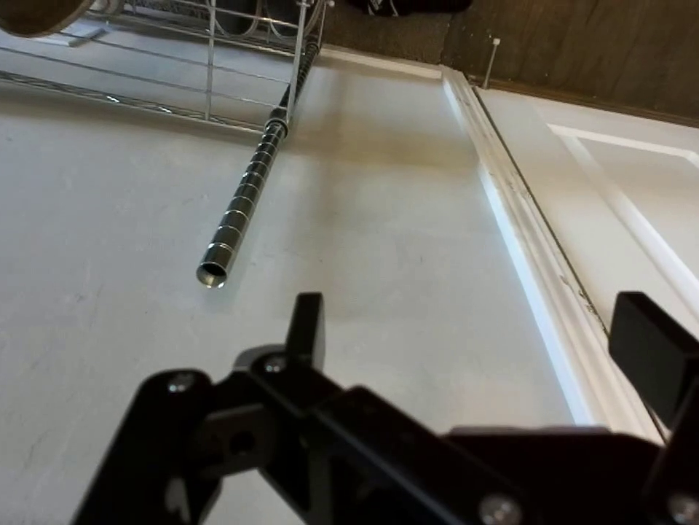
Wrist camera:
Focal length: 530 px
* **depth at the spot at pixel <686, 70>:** 1.21 meters.
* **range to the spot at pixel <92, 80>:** 0.72 meters.
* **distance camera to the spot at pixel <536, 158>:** 0.86 meters.
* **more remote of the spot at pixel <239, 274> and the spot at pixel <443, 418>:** The spot at pixel <239, 274>.
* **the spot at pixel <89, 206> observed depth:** 0.50 meters.
